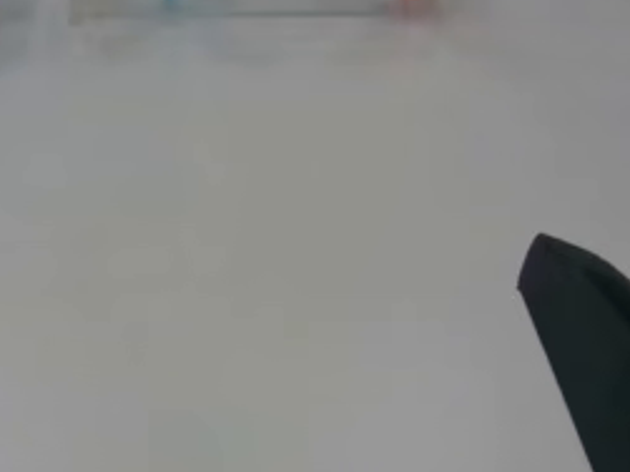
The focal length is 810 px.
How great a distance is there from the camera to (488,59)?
509 mm

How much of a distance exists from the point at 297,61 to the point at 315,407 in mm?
248

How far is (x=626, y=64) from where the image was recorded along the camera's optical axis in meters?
0.52

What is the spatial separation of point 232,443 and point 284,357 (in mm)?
45

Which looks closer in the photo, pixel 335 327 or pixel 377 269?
pixel 335 327

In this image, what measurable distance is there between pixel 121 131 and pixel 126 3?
0.483ft

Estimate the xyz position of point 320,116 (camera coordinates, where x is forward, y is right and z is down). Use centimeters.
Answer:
(44.0, 0.0, -6.2)

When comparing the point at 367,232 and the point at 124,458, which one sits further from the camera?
the point at 367,232

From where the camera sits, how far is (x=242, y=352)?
0.31 metres

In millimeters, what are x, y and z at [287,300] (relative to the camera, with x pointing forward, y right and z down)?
(331, -12, 26)

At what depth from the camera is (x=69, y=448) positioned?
10.26 inches

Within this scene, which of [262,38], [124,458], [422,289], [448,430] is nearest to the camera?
[124,458]

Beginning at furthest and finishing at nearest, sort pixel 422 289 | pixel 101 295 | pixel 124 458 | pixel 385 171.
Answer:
pixel 385 171
pixel 422 289
pixel 101 295
pixel 124 458

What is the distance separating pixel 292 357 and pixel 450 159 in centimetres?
15.9

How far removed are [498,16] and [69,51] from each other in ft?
0.89

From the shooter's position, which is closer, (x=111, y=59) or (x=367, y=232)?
(x=367, y=232)

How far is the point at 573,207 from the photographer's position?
40.6 centimetres

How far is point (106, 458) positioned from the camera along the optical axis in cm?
26.1

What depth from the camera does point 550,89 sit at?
19.20 inches

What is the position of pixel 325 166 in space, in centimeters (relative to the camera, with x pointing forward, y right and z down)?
(40.6, 0.3, -3.3)

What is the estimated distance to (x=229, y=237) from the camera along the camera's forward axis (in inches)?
14.04

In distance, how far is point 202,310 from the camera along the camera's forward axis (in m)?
0.32
